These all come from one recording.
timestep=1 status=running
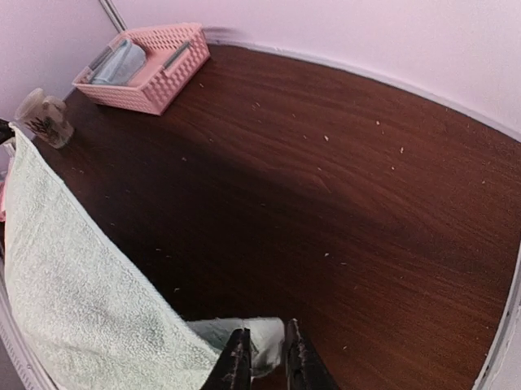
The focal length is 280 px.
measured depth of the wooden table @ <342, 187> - 36.3 cm
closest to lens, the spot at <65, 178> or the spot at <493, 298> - The spot at <493, 298>
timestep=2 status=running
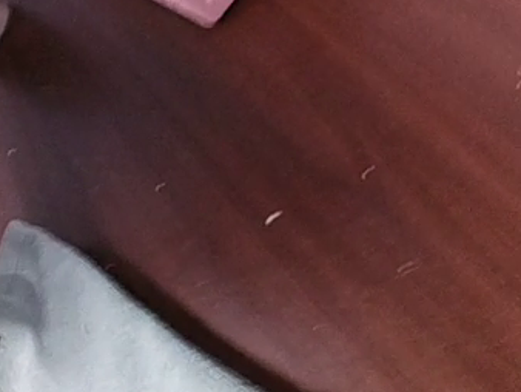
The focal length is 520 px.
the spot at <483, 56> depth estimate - 23.1 cm
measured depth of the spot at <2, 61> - 44.9 cm
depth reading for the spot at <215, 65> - 31.0 cm
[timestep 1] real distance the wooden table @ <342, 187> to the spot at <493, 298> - 26.0 cm
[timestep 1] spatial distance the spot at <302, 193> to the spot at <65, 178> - 50.7 cm
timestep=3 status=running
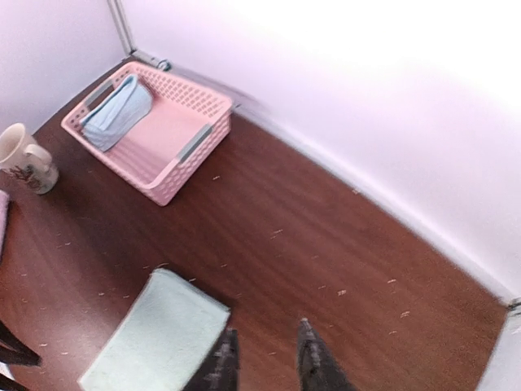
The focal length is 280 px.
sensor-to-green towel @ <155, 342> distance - 33.7 cm
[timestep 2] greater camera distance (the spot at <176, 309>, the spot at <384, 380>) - The spot at <176, 309>
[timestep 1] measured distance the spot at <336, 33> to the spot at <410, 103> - 18.2 cm
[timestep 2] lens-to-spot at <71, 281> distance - 30.9 cm
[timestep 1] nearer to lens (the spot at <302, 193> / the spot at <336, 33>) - The spot at <302, 193>
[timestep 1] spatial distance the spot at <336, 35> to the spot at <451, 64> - 21.2 cm
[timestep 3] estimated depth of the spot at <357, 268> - 40.6 cm
